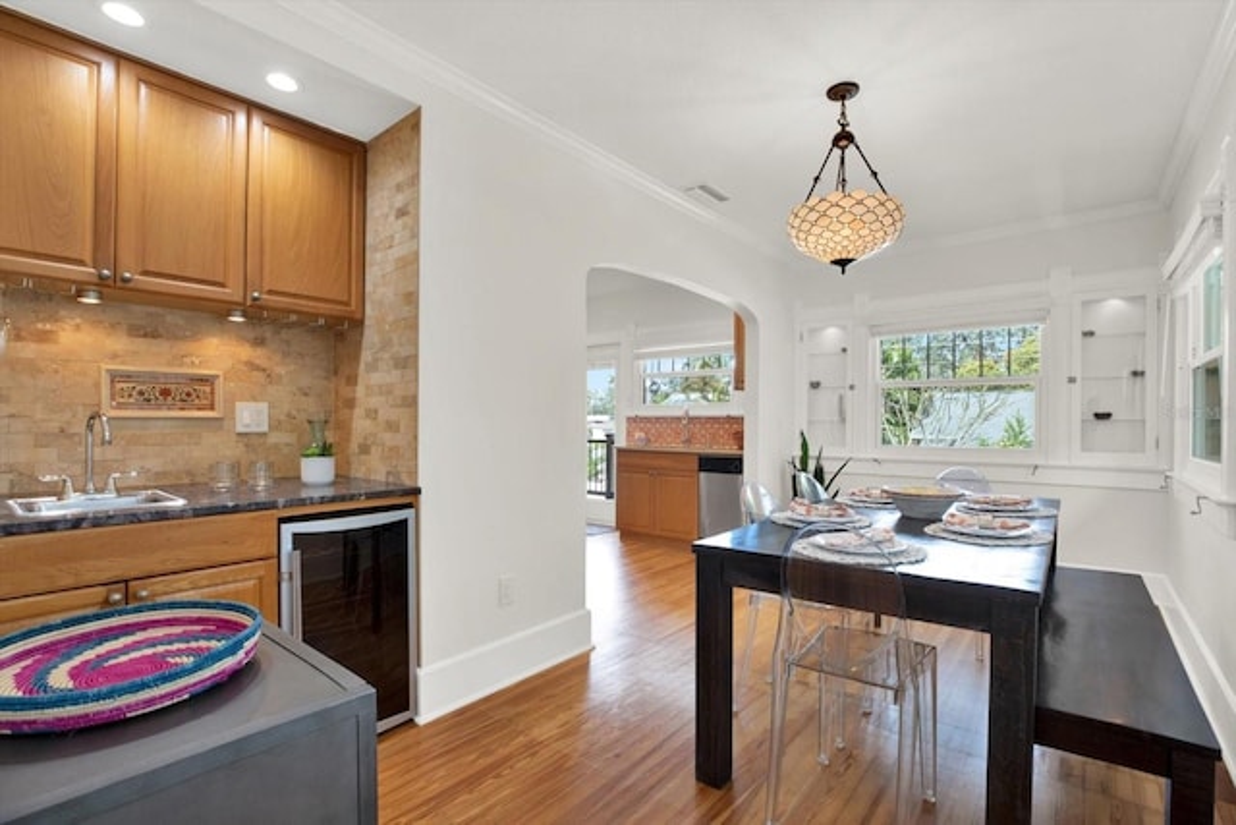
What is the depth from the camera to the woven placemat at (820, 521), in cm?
223.6
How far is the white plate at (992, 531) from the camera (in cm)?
206.4
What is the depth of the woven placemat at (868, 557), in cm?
175.5
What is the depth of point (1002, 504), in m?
2.58
